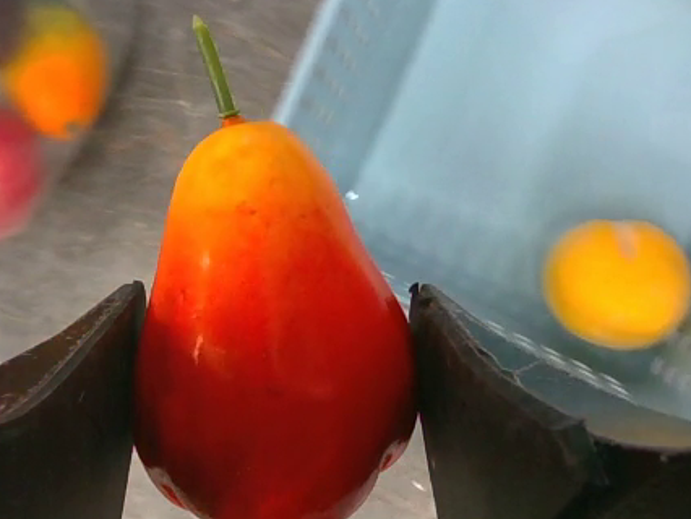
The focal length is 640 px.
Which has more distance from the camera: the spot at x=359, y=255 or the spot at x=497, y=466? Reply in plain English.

The more distant is the spot at x=359, y=255.

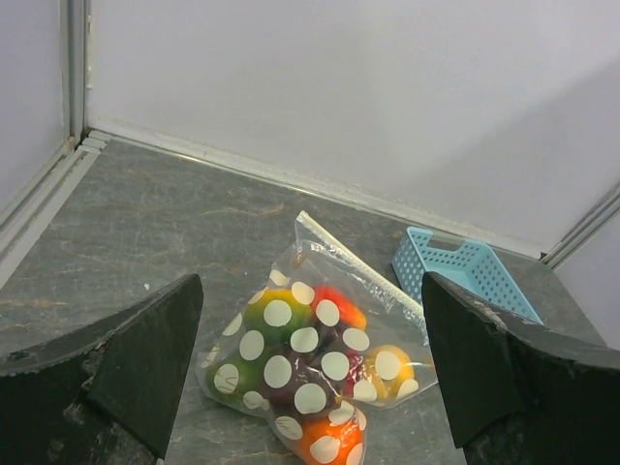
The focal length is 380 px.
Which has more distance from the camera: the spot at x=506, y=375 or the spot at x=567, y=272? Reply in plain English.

The more distant is the spot at x=567, y=272.

